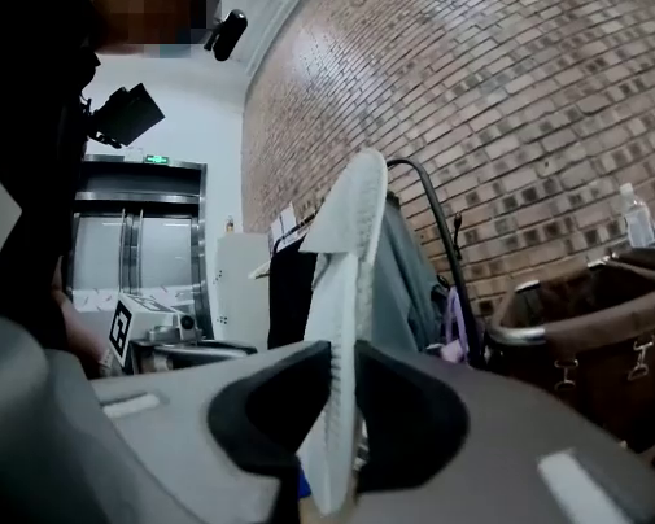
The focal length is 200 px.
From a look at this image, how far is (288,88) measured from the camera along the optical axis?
1.574 m

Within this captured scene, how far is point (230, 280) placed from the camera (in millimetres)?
1659

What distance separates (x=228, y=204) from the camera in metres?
2.600

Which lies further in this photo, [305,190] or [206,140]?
[206,140]

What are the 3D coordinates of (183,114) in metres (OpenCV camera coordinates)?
(-2.405, -2.320, 2.328)

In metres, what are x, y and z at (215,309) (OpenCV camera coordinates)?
(-1.391, 0.601, 2.288)

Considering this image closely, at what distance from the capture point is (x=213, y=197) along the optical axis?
2.487 metres

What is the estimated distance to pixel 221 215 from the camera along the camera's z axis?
2521 millimetres

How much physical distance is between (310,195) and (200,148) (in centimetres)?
250.1

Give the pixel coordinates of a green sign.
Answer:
(157, 158)

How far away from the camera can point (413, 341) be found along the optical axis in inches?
11.71

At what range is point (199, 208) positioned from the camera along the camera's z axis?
238.4 cm

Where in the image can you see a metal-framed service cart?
(588, 341)

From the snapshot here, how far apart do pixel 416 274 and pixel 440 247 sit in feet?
0.742

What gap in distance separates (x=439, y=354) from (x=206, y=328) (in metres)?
2.599

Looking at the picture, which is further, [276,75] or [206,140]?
[206,140]

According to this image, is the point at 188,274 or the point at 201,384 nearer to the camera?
the point at 201,384

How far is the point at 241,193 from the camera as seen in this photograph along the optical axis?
2695 millimetres

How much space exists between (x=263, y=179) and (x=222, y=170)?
46.47 inches
